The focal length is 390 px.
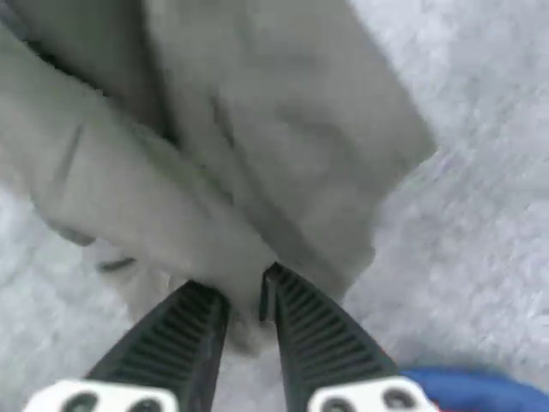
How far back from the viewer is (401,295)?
0.216 metres

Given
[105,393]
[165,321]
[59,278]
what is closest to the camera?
[105,393]

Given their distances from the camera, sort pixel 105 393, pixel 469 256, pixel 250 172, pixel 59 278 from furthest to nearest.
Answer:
pixel 469 256, pixel 59 278, pixel 250 172, pixel 105 393

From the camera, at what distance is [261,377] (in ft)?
0.731

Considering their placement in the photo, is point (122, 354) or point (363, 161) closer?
point (122, 354)

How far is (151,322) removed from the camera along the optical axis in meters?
0.096

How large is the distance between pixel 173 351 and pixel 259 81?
10.9 centimetres

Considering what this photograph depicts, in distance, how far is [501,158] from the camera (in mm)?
196

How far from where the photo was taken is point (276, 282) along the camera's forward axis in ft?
0.404

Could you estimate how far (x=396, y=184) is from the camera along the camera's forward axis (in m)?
0.190

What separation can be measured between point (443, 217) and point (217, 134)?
12.4 centimetres

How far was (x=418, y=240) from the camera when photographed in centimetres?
20.6

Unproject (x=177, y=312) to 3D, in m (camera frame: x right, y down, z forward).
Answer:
(-0.027, 0.028, 0.102)

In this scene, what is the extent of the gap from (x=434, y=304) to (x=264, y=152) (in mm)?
134

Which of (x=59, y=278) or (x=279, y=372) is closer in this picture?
(x=59, y=278)

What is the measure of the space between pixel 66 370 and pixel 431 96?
232mm

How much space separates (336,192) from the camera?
0.579 ft

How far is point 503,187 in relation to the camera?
201 mm

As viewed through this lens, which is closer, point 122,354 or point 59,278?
point 122,354

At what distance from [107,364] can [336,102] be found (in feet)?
0.417

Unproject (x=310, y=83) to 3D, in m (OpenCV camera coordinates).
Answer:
(0.011, -0.051, 0.160)

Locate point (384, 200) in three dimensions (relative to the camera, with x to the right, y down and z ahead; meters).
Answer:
(0.051, -0.003, 0.193)

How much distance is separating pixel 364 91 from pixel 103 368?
0.138 metres
